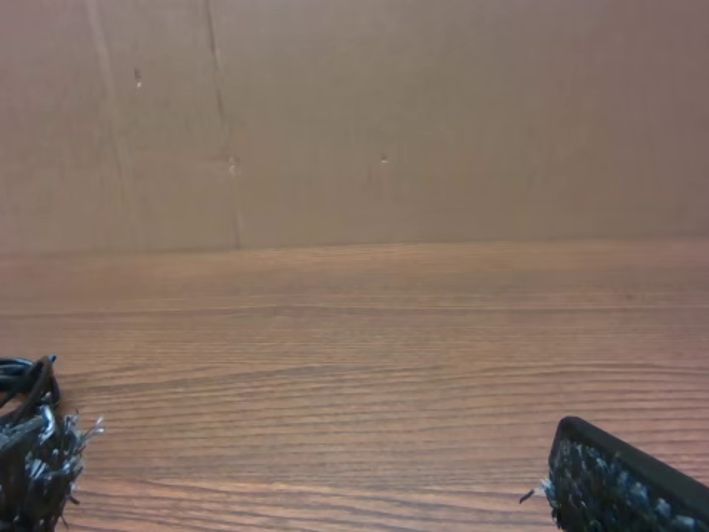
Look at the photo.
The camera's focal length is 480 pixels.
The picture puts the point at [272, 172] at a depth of 24 inches.
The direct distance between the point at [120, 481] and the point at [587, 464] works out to 12 inches.
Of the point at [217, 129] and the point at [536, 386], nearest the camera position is the point at [536, 386].
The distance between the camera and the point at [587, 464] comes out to 3 inches.
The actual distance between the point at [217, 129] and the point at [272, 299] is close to 9 inches.
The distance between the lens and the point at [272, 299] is 20 inches.
